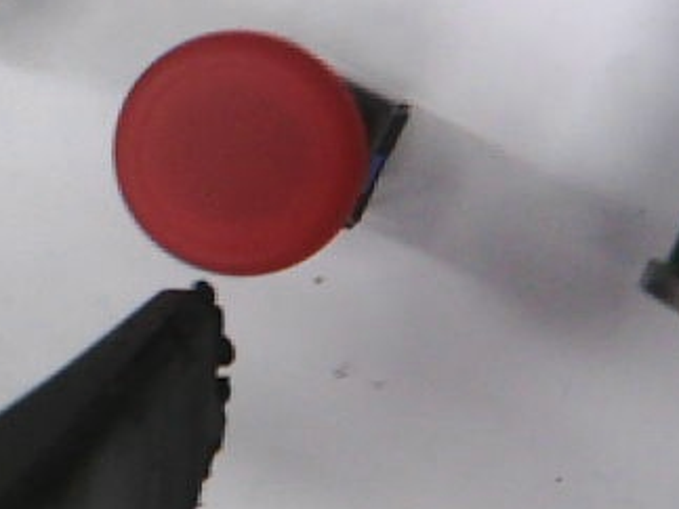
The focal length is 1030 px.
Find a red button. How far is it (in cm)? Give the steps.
Position in the image: (240, 133)
Opposite edges: (153, 65), (328, 240)
Size in the image = √((328 - 153)² + (240 - 65)²) = 247 px
Physical size ≈ 3.8 cm
Distance = focal length × physical size / size in the image = 1030 × 3.8 / 247 = 15.8 cm
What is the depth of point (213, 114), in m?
0.157
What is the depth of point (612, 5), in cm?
23.0
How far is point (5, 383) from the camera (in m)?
0.233
